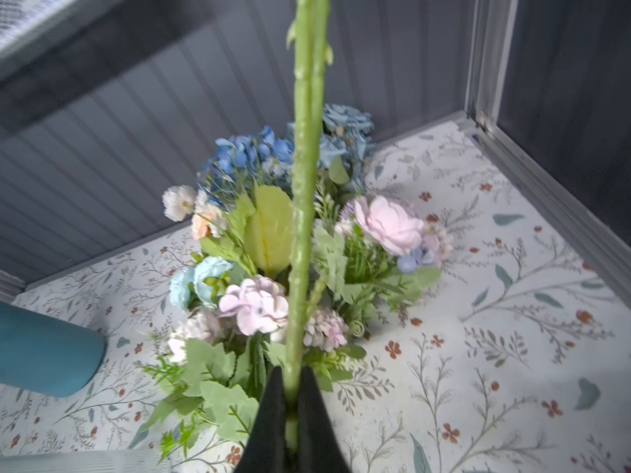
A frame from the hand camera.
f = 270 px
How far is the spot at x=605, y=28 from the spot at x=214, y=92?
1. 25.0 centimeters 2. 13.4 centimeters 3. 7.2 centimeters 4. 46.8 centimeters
4
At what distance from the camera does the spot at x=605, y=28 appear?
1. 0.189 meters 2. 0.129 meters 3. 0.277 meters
3
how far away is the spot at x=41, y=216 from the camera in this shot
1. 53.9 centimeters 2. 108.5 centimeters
1
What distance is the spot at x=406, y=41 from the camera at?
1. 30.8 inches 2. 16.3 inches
2
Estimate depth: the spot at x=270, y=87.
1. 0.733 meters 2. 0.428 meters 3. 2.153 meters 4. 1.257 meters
2
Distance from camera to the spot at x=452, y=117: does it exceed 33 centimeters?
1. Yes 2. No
1
